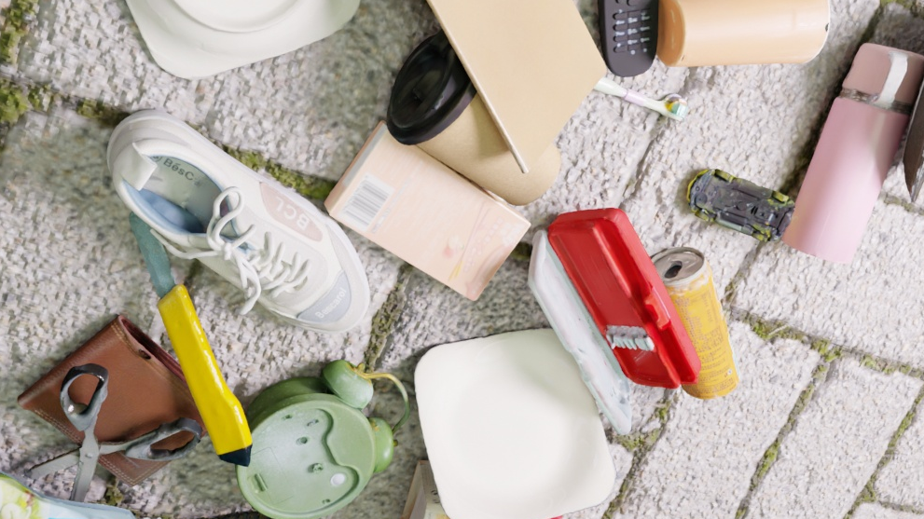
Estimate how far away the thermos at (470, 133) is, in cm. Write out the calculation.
Opposite edges: (403, 61), (538, 198)
True size across the line of sight ~ 14.8 cm
Apparent size = sqrt((538 - 403)**2 + (198 - 61)**2) = 192 px
Focal length ~ 860 px
Depth = focal length * true size / apparent size = 860 * 14.8 / 192 = 66.3 cm
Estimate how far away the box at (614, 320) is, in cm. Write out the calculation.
Opposite edges: (567, 212), (663, 388)
True size across the line of sight ~ 17.6 cm
Apparent size = sqrt((663 - 567)**2 + (388 - 212)**2) = 200 px
Depth = focal length * true size / apparent size = 860 * 17.6 / 200 = 75.7 cm
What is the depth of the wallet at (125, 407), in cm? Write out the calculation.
Opposite edges: (68, 354), (181, 449)
True size across the line of sight ~ 11.7 cm
Apparent size = sqrt((181 - 68)**2 + (449 - 354)**2) = 148 px
Depth = focal length * true size / apparent size = 860 * 11.7 / 148 = 68.0 cm
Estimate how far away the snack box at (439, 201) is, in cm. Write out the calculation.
Opposite edges: (349, 165), (501, 266)
True size across the line of sight ~ 15.0 cm
Apparent size = sqrt((501 - 349)**2 + (266 - 165)**2) = 182 px
Depth = focal length * true size / apparent size = 860 * 15.0 / 182 = 70.9 cm
